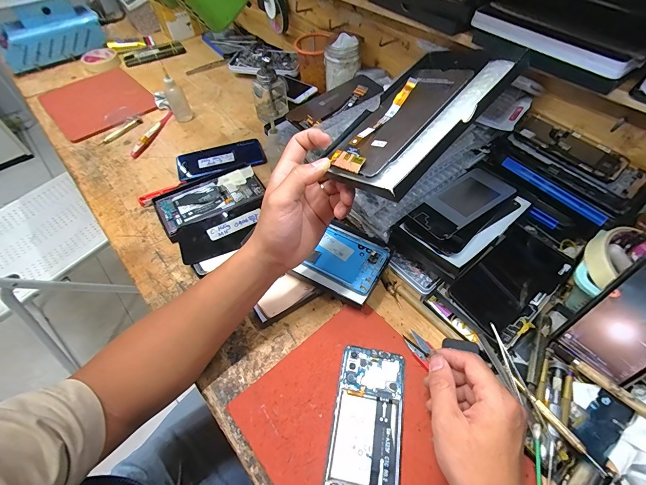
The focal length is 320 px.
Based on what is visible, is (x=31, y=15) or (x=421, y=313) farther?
(x=31, y=15)

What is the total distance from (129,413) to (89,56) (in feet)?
2.72

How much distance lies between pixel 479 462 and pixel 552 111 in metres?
0.44

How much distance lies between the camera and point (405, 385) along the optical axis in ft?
1.14

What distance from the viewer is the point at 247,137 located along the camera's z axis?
0.62m

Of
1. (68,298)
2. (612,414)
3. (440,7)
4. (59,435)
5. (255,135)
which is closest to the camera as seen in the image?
(59,435)

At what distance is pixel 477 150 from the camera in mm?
448

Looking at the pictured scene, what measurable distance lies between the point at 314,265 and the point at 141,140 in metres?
0.44

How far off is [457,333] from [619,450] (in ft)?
0.56

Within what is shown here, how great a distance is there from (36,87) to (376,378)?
3.035ft

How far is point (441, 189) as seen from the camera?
1.441 feet

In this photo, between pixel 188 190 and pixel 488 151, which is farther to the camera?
pixel 188 190

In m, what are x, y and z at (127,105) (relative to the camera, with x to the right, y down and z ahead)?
(-0.416, -0.291, 0.673)

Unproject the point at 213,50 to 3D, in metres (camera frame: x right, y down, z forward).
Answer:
(-0.297, -0.519, 0.855)

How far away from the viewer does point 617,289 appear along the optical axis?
314mm

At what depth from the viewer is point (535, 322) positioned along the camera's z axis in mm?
366

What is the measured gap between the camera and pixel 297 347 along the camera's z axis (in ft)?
1.24

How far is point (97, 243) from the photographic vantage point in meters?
0.79

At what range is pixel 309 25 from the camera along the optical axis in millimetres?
673

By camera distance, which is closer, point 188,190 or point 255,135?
point 188,190

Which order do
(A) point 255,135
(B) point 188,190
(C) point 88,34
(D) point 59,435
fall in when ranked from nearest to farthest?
(D) point 59,435 < (B) point 188,190 < (A) point 255,135 < (C) point 88,34

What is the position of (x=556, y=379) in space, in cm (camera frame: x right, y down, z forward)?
(25.1, 14.7, 34.0)

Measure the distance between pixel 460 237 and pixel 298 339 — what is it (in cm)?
23.5
